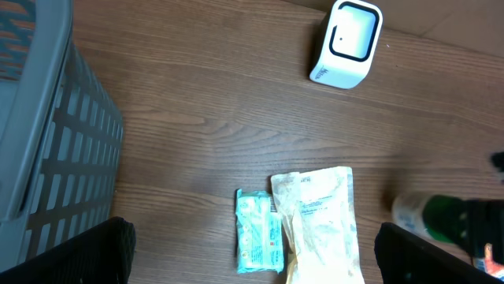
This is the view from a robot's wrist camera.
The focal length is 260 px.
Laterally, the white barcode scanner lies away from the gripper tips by 15.9 cm right.
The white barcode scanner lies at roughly 41.4 cm from the camera.
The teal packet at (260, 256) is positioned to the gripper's right.
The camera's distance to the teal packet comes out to 38.4 cm.
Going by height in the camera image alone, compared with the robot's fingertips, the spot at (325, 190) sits higher.
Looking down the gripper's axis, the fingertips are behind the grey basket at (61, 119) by 10.1 cm.
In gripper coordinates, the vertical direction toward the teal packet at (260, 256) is down.
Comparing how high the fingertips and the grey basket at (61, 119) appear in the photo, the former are lower.
